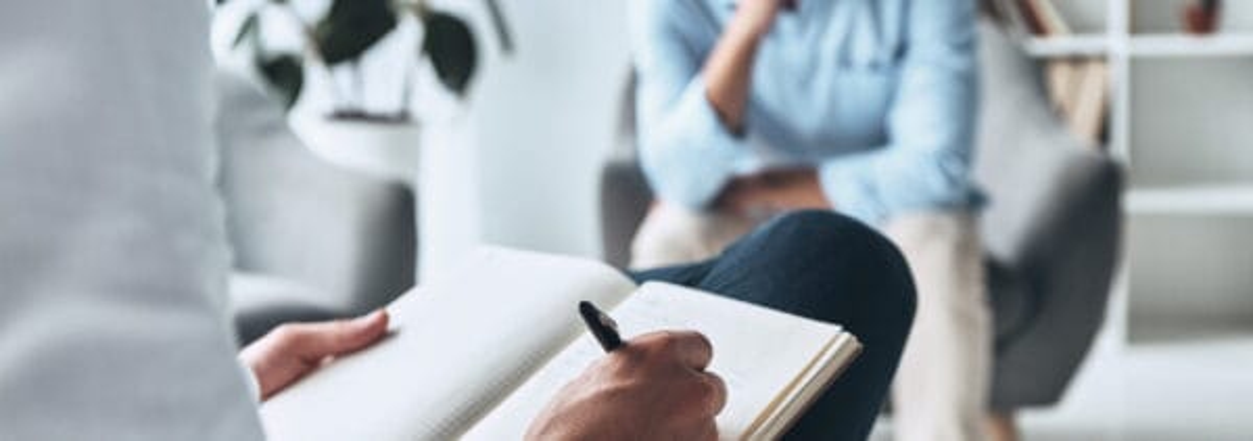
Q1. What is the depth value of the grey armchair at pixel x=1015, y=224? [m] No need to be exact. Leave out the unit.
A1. 3.7

